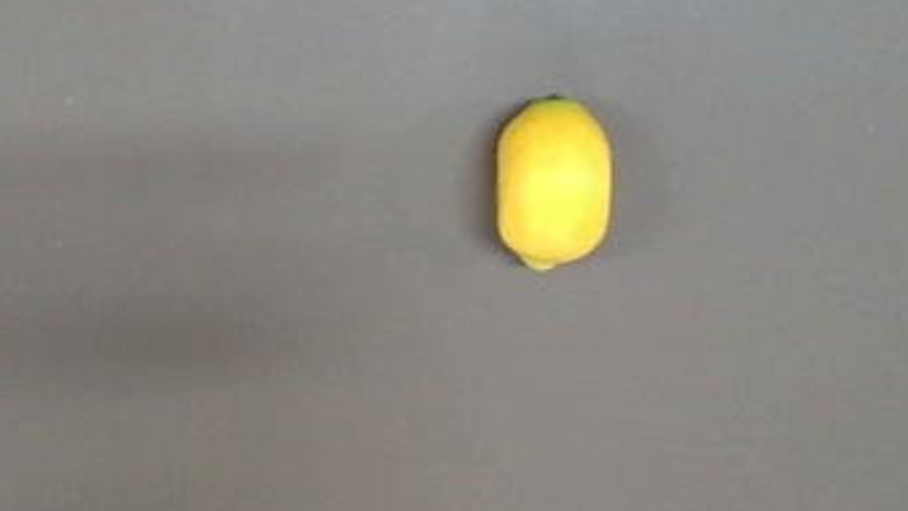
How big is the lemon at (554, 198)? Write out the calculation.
Real span: about 8.5 cm
Endpoints: (554, 98), (554, 264)
Apparent span = 264 - 98 = 166 px
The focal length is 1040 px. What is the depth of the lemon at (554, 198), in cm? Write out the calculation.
Depth = focal length * real span / apparent span = 1040 * 8.5 / 166 = 53.3 cm
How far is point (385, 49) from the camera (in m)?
0.56
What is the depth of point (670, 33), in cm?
55.5
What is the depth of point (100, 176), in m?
0.58
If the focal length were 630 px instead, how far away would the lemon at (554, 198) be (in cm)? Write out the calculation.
Depth = focal length * real span / apparent span = 630 * 8.5 / 166 = 32.3 cm
